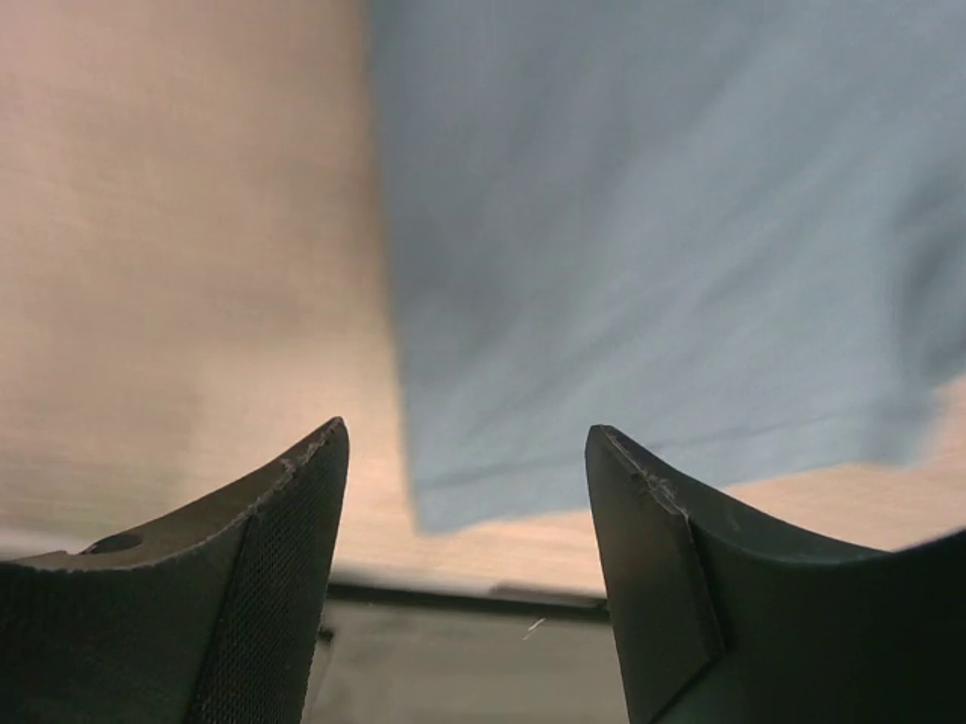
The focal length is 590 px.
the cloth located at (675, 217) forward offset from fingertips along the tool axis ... 2.7 in
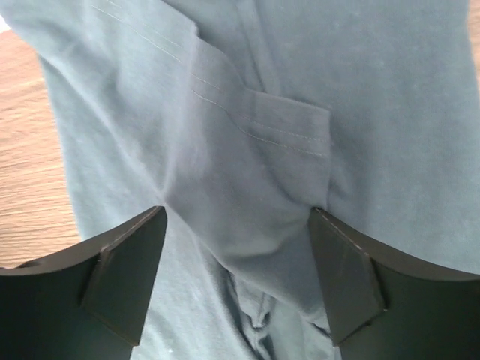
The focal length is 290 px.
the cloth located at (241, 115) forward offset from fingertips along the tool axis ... 1.5 in
